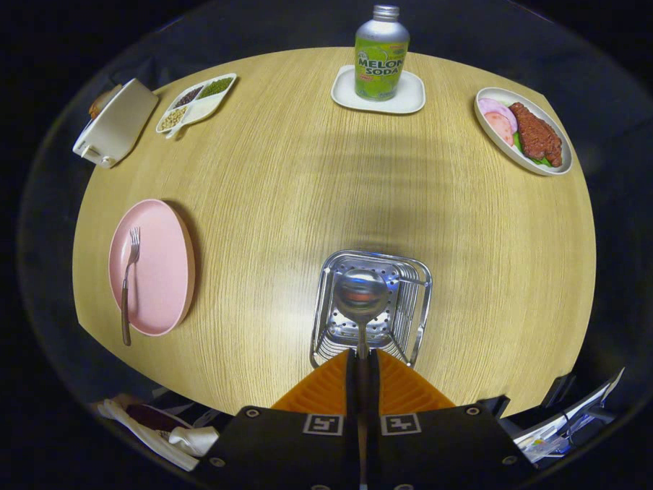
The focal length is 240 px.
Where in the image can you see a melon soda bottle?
(382, 55)

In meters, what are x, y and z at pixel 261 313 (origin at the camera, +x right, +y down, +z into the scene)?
(-0.078, 0.088, 0.257)

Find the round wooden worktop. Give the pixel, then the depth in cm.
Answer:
[329,188], 26.7 cm

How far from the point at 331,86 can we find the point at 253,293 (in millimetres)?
359

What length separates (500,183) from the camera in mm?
240

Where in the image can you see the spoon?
(361, 298)

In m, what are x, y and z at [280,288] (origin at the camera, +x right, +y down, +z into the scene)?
(-0.052, 0.055, 0.258)

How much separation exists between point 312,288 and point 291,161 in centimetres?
17.8

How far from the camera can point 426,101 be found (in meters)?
0.269

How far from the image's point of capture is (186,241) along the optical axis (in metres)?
0.251

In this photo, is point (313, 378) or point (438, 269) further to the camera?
point (438, 269)

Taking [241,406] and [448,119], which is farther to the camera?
[448,119]

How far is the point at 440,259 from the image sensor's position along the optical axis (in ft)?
0.784

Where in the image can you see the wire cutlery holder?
(420,303)

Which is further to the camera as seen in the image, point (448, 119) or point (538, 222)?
point (448, 119)

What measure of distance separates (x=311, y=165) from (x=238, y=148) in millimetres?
118

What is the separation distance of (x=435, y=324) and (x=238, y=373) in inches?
9.96

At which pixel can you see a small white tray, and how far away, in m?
[412, 97], 0.266 m

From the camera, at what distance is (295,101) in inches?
11.60

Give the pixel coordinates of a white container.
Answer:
(115,123)

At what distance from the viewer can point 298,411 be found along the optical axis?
2.80 inches

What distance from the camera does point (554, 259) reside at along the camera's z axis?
214 millimetres

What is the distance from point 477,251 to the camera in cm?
23.4
